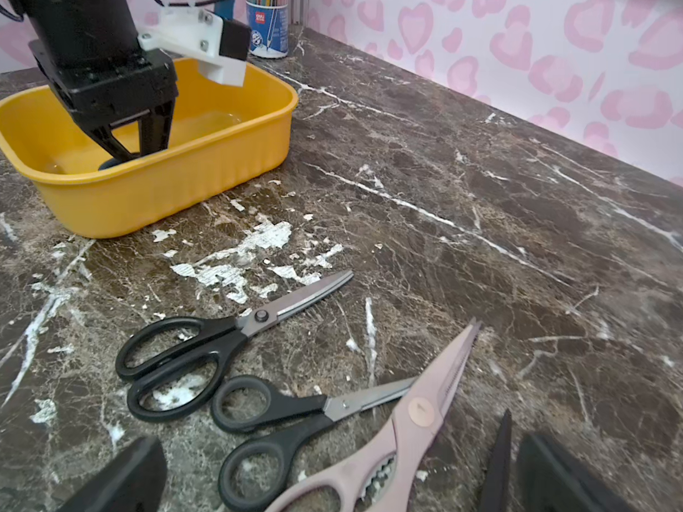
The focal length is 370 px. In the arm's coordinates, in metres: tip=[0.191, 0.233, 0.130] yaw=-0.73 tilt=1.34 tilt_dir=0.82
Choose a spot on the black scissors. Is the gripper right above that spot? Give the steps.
Black scissors: at (223, 335)
Where the gripper would land: below the image
Gap right in the image ~ -0.067 m
Gap up in the image ~ 0.111 m
Image right, in the arm's axes = (cos(yaw), sin(yaw)) = (cos(-0.73), sin(-0.73)) = (0.745, -0.667)
Image up, in the arm's axes = (-sin(yaw), cos(yaw)) = (0.667, 0.745)
Move = gap right * image right + gap up * image up = -0.067 * (0.745, -0.667) + 0.111 * (0.667, 0.745) = (0.024, 0.127) m
Goal = tip + move = (0.191, 0.233) + (0.024, 0.127) = (0.215, 0.360) m
Distance to move = sqrt(0.024**2 + 0.127**2) = 0.129 m
Lined up (within 0.02 m)? 0.129 >= 0.02, so no
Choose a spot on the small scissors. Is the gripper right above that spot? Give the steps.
Small scissors: at (326, 409)
Where the gripper would land: below the image
Gap right in the image ~ 0.002 m
Gap up in the image ~ 0.070 m
Image right, in the arm's axes = (cos(yaw), sin(yaw)) = (cos(-0.73), sin(-0.73)) = (0.745, -0.667)
Image up, in the arm's axes = (-sin(yaw), cos(yaw)) = (0.667, 0.745)
Move = gap right * image right + gap up * image up = 0.002 * (0.745, -0.667) + 0.070 * (0.667, 0.745) = (0.048, 0.051) m
Goal = tip + move = (0.191, 0.233) + (0.048, 0.051) = (0.239, 0.284) m
Distance to move = sqrt(0.048**2 + 0.051**2) = 0.070 m
Lined up (within 0.02 m)? 0.070 >= 0.02, so no
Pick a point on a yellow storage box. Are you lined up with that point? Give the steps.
Yellow storage box: at (230, 136)
Where the gripper would land: below the image
Gap right in the image ~ -0.090 m
Gap up in the image ~ 0.262 m
Image right, in the arm's axes = (cos(yaw), sin(yaw)) = (cos(-0.73), sin(-0.73)) = (0.745, -0.667)
Image up, in the arm's axes = (-sin(yaw), cos(yaw)) = (0.667, 0.745)
Move = gap right * image right + gap up * image up = -0.090 * (0.745, -0.667) + 0.262 * (0.667, 0.745) = (0.108, 0.255) m
Goal = tip + move = (0.191, 0.233) + (0.108, 0.255) = (0.299, 0.488) m
Distance to move = sqrt(0.108**2 + 0.255**2) = 0.277 m
Lined up (within 0.02 m)? 0.277 >= 0.02, so no
